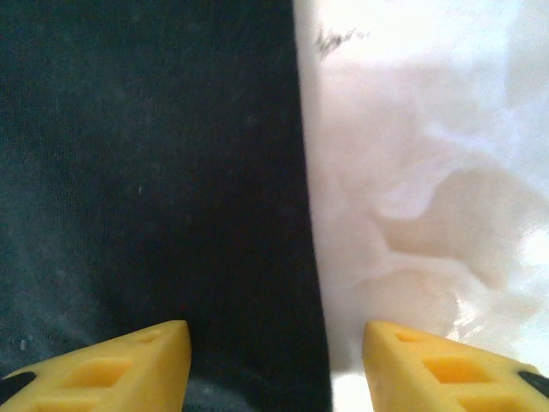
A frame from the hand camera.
Q1. From the camera, how far is the point at <95, 168>? (Unit: m) A rough figure will do.
A1. 0.08

Q2. I want to know how far the point at <454, 229> is from the camera. (Unit: m) A rough figure will do.
A2. 0.08

Q3. At what distance from the camera does the point at <331, 52> appear? (Unit: m) A rough figure will do.
A3. 0.07

Q4. the depth at the point at <117, 112>? (Unit: m) A rough figure will do.
A4. 0.08

Q5. What's the depth to the point at <67, 69>? (Unit: m) A rough figure will do.
A5. 0.08

Q6. dist the point at <331, 52> to the point at <154, 118>? (Unit: m) A rough figure will do.
A6. 0.04

Q7. depth of the point at <238, 159>
(Unit: m) A rough figure will do.
A7. 0.08

